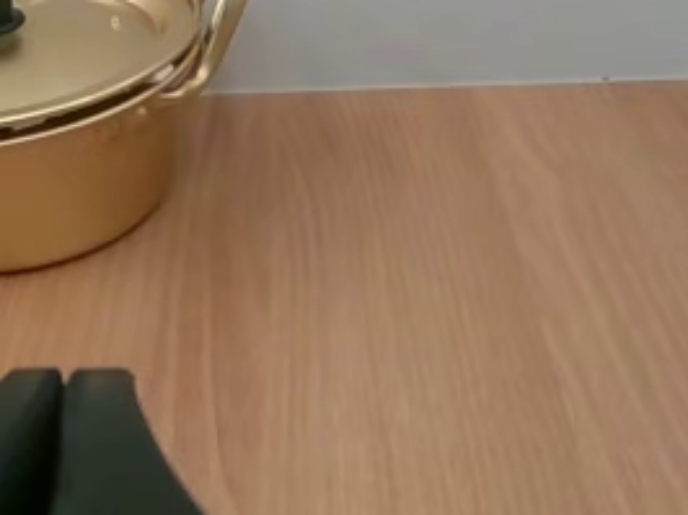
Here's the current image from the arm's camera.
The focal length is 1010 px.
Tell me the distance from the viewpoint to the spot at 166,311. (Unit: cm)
35.8
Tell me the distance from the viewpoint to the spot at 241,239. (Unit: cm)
39.5
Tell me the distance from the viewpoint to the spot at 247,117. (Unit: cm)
47.6
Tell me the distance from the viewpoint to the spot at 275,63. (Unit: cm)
48.9
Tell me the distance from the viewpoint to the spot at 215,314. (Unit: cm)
35.8
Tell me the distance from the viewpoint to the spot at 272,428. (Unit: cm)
31.4
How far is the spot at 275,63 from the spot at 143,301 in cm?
17.2
